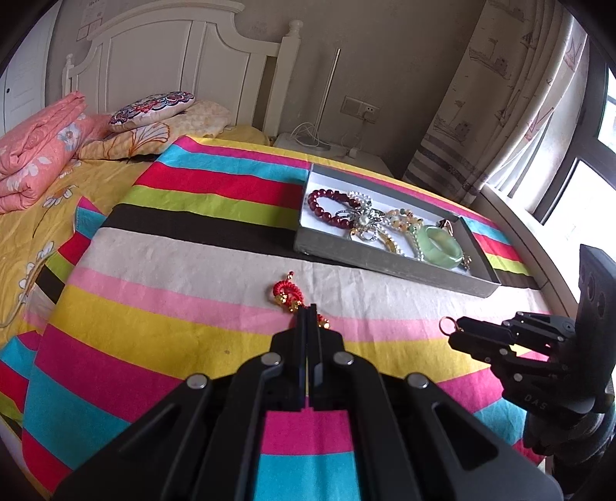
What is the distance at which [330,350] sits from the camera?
8.8 centimetres

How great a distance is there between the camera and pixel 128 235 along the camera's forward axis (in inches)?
7.76

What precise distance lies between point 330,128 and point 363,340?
1059mm

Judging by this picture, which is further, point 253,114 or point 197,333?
point 253,114

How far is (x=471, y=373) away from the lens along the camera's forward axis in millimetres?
176

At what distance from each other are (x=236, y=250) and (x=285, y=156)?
0.268m

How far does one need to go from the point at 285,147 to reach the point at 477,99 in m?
0.790

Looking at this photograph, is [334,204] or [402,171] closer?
[334,204]

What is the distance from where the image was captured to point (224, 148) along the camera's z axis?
15.46 inches

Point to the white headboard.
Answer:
(173, 65)

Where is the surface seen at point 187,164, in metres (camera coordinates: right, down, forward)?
(-0.188, -0.141, 0.322)

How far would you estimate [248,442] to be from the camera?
0.138 feet

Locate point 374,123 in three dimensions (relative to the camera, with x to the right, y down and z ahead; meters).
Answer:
(0.326, -0.625, 0.980)

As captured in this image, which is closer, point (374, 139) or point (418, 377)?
point (418, 377)

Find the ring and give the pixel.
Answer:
[447, 325]

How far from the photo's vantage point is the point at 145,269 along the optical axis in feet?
0.582

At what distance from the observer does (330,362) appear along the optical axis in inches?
3.06

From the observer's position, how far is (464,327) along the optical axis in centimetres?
16.4

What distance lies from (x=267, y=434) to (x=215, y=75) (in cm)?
119.6
